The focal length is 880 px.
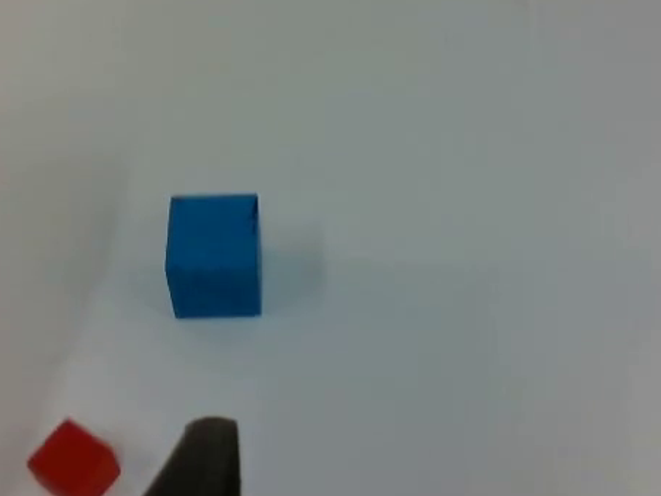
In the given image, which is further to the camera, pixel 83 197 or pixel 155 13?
pixel 155 13

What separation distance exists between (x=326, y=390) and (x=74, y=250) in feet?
0.581

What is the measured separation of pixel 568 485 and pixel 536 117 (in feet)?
0.846

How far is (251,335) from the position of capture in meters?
0.494

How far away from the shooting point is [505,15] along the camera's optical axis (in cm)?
66.8

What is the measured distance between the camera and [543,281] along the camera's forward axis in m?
0.521

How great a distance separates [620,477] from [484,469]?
6.6 cm

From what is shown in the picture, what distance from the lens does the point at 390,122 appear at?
598mm

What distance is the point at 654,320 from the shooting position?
1.658 ft

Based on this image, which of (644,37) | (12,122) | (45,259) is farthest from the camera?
(644,37)

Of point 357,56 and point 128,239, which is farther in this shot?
point 357,56

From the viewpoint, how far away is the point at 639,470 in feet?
1.481

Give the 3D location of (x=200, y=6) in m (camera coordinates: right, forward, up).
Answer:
(-0.099, 0.670, 0.184)

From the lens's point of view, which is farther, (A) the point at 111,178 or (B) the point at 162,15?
(B) the point at 162,15

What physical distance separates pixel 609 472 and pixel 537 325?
88 millimetres

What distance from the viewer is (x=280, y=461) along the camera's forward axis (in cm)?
44.9

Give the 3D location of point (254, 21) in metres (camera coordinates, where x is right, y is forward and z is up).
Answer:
(-0.057, 0.661, 0.170)

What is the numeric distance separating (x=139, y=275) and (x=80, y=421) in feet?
0.313

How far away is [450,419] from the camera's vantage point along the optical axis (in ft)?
1.527

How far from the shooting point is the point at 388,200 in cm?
55.6

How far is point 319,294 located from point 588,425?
0.158 metres

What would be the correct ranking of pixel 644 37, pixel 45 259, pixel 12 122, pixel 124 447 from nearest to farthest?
pixel 124 447 < pixel 45 259 < pixel 12 122 < pixel 644 37

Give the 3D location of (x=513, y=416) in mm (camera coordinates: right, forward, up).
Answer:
(94, 467, -87)
